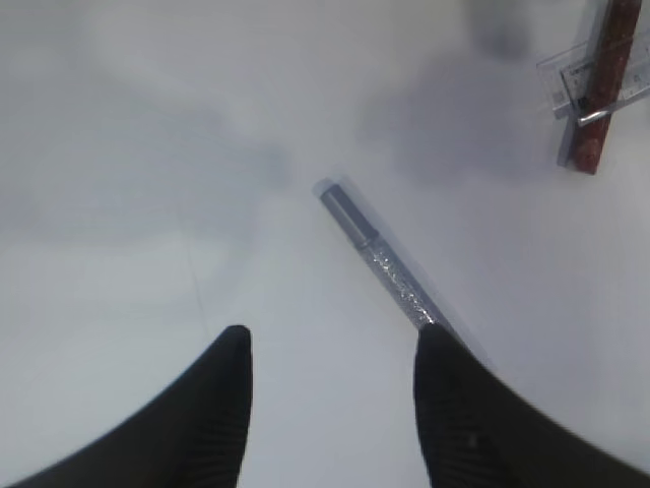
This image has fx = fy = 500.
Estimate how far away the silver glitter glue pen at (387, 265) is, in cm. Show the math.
Physical size: about 1.4 cm
Endpoints: (375, 275), (397, 257)
Size in the image = sqrt((397 - 375)^2 + (275 - 257)^2) = 28 px
Distance = focal length * physical size / size in the image = 500 * 1.4 / 28 = 25.0 cm
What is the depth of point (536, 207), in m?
0.26
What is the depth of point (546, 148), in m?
0.26
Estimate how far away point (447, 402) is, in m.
0.09
